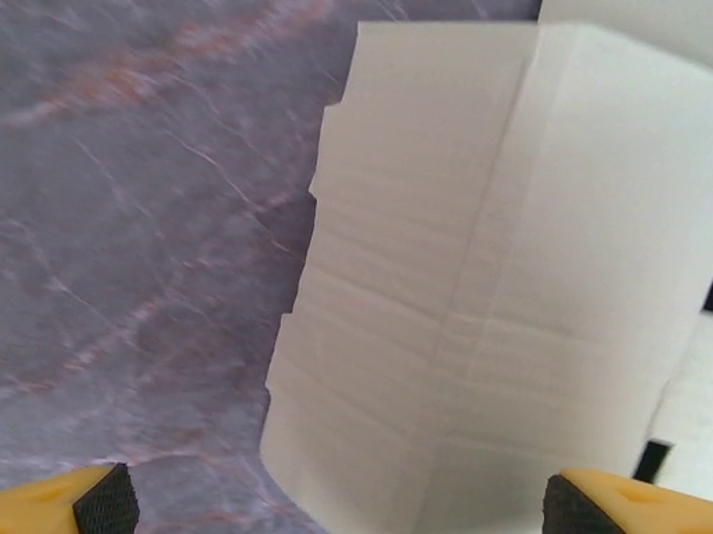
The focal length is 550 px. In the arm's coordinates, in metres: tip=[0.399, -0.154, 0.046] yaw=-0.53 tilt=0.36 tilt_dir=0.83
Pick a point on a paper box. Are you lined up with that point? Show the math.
Paper box: pixel (530, 190)
Where the gripper would land: (335, 465)
Offset right in the image ≈ 0.032 m
Offset up in the image ≈ 0.051 m
Image right, in the arm's axes = (cos(yaw), sin(yaw)) = (cos(-0.53), sin(-0.53)) = (0.863, -0.506)
Image up, in the arm's axes = (-sin(yaw), cos(yaw)) = (0.506, 0.863)
Move = offset right × image right + offset up × image up = 0.032 × (0.863, -0.506) + 0.051 × (0.506, 0.863) = (0.053, 0.028) m
Goal = tip + move = (0.399, -0.154) + (0.053, 0.028) = (0.452, -0.126) m
Length of the move = √(0.053² + 0.028²) = 0.060 m
Lined up (within 0.02 m)? 0.060 ≥ 0.02, so no
